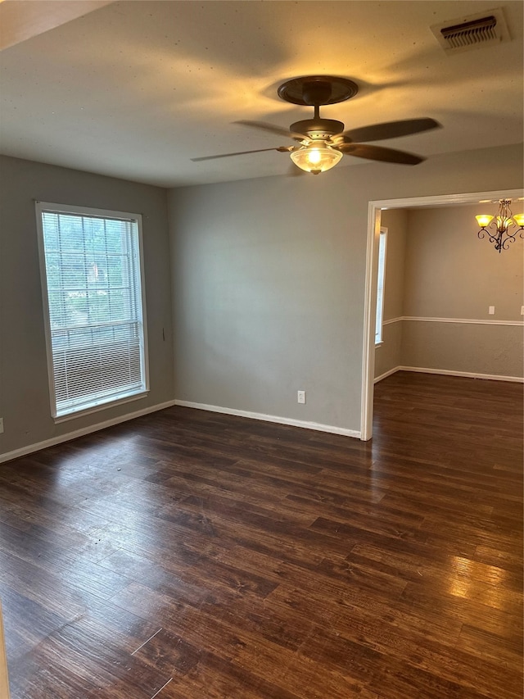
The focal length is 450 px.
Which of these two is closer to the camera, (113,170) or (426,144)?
(426,144)

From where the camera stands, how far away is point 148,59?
194 centimetres

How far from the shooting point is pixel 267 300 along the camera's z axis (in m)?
4.69

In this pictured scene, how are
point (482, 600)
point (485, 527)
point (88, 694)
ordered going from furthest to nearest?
point (485, 527) → point (482, 600) → point (88, 694)

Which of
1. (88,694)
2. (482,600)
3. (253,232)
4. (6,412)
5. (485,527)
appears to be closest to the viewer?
(88,694)

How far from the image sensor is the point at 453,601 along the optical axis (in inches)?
86.3

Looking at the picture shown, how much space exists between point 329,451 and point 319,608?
75.5 inches

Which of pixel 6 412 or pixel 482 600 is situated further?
pixel 6 412

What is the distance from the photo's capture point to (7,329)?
12.3 ft

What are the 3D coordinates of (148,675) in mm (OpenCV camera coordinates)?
(-450, 1293, 1800)

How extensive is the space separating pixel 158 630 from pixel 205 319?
3.52 metres

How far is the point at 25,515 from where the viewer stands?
300 centimetres

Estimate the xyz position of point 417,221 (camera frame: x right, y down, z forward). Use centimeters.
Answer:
(241, -198, 703)

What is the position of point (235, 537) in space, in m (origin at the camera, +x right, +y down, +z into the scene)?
(-0.16, 1.13, 2.74)

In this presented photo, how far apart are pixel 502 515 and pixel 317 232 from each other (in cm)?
277

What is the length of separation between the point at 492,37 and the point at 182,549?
9.40ft

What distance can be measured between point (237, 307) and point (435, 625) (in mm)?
3478

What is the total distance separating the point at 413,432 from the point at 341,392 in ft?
2.81

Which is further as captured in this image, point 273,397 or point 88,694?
point 273,397

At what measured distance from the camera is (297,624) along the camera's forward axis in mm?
2057

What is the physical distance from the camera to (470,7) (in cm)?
158

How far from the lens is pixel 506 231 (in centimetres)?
627

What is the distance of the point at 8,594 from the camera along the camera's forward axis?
227 centimetres
